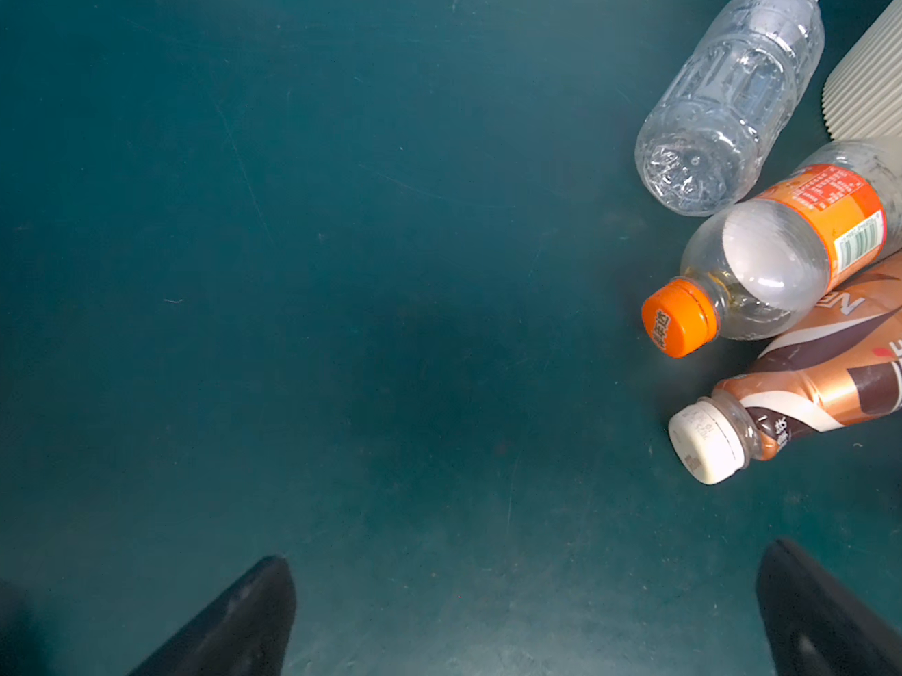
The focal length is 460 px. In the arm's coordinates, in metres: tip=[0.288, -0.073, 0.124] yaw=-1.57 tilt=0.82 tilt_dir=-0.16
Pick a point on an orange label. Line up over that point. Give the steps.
Orange label: pixel (830, 195)
Going straight down, the gripper lands at: (468, 518)
Gap right in the image ≈ 0.155 m
Gap up in the image ≈ 0.128 m
Image right, in the arm's axes = (cos(yaw), sin(yaw)) = (cos(-1.57), sin(-1.57)) = (0.001, -1.000)
Image up, in the arm's axes = (-sin(yaw), cos(yaw)) = (1.000, 0.001)
Move = gap right · image right + gap up · image up = 0.155 · (0.001, -1.000) + 0.128 · (1.000, 0.001) = (0.128, -0.155) m
New position = tip + move = (0.288, -0.073) + (0.128, -0.155) = (0.416, -0.228) m
Length of the move = √(0.128² + (-0.155)²) = 0.201 m
Lined up before moving (within 0.02 m)? 0.201 ≥ 0.02, so no
